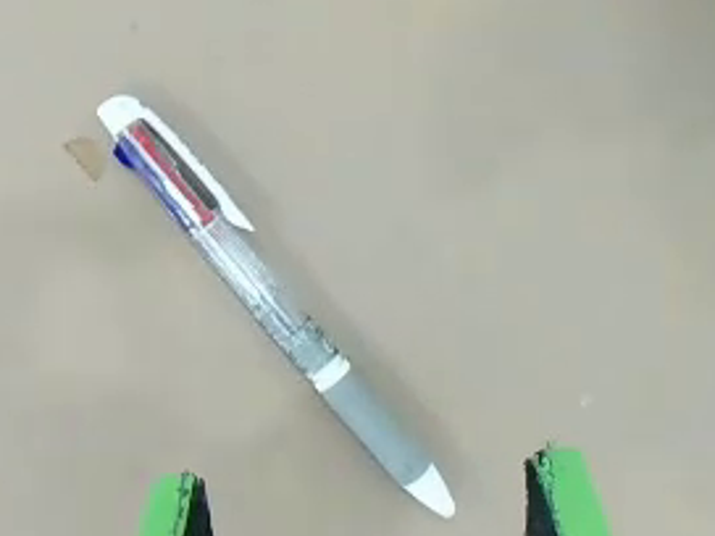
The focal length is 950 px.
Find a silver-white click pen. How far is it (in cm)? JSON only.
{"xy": [145, 143], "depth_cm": 23.7}
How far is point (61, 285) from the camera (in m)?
0.240
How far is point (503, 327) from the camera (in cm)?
25.7
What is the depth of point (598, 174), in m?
0.258
